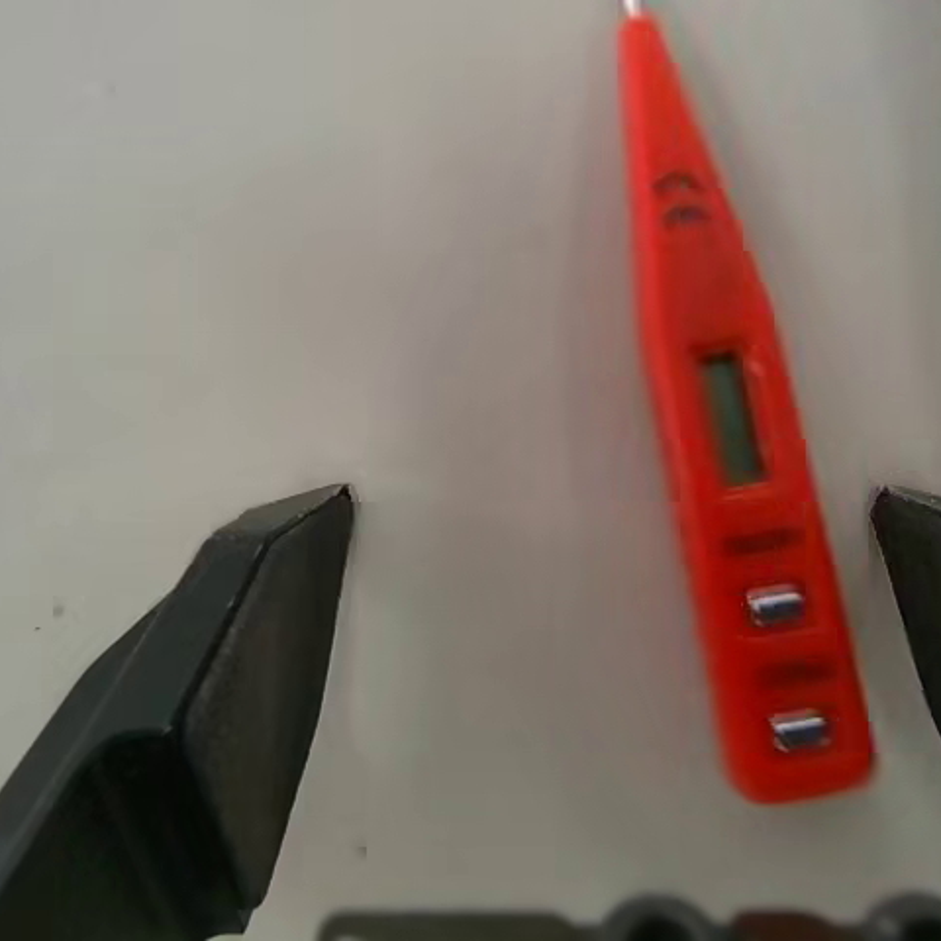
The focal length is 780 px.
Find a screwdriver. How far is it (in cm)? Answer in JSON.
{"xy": [796, 740], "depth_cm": 8.9}
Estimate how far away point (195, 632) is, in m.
0.066
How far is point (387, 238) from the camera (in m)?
0.107
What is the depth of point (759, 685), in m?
0.090
